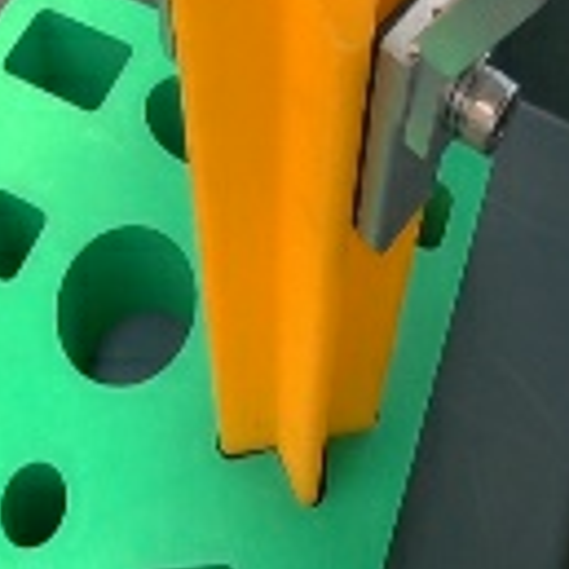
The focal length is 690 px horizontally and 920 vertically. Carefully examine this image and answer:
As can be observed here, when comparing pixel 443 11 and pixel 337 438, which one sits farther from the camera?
pixel 337 438

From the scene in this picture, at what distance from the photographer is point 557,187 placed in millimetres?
350

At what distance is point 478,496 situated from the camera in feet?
0.934

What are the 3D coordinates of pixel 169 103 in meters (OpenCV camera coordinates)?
(-0.054, -0.063, 0.316)

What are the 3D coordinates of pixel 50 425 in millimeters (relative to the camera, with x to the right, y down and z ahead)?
(-82, 37, 238)

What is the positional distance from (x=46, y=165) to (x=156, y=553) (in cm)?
13.3

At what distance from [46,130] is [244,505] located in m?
0.151

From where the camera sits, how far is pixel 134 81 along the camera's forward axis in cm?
30.4

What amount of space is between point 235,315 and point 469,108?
88 millimetres

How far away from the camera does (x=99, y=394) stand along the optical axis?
0.243 meters

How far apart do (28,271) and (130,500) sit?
0.082m

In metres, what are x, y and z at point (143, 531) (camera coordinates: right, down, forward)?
(-0.046, 0.061, 0.225)

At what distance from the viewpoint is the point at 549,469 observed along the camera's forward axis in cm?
29.1

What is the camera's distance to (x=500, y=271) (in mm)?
329

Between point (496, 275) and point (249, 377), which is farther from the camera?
point (496, 275)

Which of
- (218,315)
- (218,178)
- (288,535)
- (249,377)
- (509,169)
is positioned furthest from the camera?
(509,169)

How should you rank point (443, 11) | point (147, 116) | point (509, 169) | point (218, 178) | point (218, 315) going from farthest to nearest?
point (509, 169) → point (147, 116) → point (218, 315) → point (218, 178) → point (443, 11)

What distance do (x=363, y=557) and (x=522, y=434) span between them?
0.106m

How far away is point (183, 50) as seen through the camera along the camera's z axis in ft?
0.411

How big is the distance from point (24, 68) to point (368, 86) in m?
0.252

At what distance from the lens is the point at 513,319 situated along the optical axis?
319mm

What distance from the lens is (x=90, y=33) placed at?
12.52 inches

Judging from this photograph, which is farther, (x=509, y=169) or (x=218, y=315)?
(x=509, y=169)
